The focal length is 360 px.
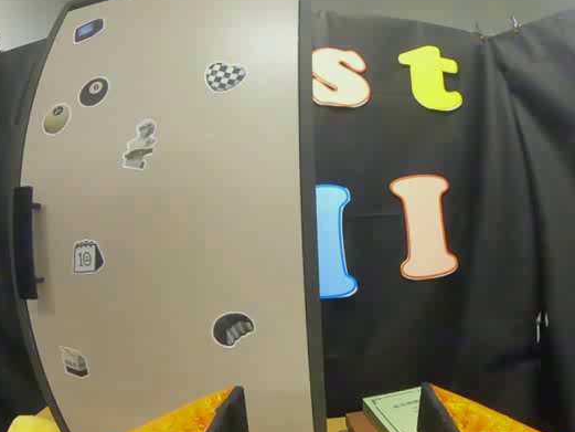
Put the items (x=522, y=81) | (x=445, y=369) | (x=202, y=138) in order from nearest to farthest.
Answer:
(x=202, y=138), (x=522, y=81), (x=445, y=369)

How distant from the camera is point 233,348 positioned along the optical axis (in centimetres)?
35.8

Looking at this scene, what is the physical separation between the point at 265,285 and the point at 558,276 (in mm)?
711

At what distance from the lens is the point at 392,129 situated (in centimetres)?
102.7

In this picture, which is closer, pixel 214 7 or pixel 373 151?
pixel 214 7

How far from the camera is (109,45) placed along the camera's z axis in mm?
380

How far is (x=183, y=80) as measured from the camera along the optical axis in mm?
375

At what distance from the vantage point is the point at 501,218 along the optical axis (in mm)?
824

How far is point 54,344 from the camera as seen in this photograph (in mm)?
353

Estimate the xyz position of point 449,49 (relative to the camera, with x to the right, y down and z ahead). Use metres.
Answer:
(0.530, -0.673, 1.002)

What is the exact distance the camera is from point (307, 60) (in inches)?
14.80

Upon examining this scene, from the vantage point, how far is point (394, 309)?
1.03m

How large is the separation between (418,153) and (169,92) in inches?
33.29

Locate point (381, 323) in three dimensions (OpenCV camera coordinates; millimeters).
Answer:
(290, 379, 1028)

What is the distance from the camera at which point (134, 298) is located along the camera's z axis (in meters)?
0.36

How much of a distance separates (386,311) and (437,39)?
41.97 inches

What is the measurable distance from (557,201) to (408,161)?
47.3cm

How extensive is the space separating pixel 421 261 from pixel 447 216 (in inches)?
7.06

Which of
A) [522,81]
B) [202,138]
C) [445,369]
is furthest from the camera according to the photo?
[445,369]

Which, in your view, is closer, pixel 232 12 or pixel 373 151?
pixel 232 12

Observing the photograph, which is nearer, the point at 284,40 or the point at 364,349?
the point at 284,40

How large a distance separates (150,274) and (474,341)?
889 millimetres

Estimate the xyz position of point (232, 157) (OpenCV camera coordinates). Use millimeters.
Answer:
(-59, -71, 369)
